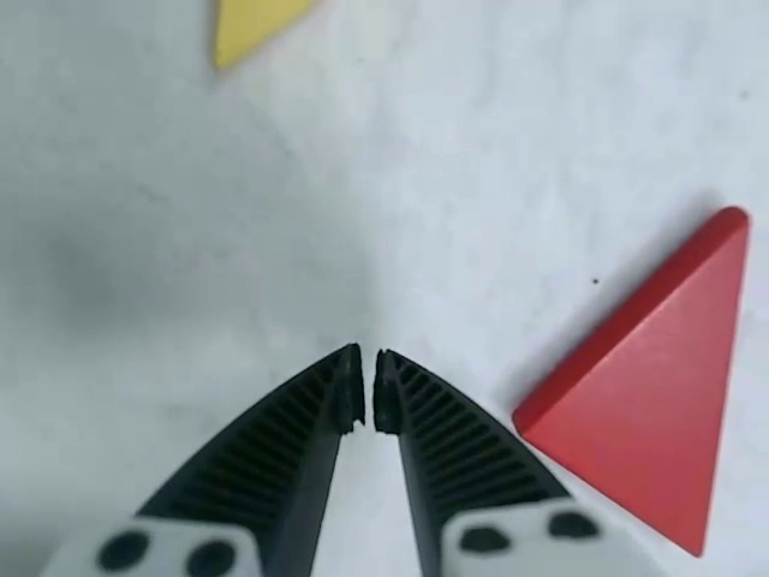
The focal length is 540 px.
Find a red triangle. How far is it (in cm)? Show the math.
Position in the image: (655, 421)
Edge pixels: (562, 358), (728, 383)
Size in pixels = sqrt((728 - 562)^2 + (383 - 358)^2) = 168 px
Physical size ≈ 3.6 cm
Distance from the camera = focal length * physical size / size in pixels = 540 * 3.6 / 168 = 11.6 cm
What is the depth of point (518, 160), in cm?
10.8
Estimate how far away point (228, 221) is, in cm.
11.5
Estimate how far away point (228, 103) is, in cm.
10.6
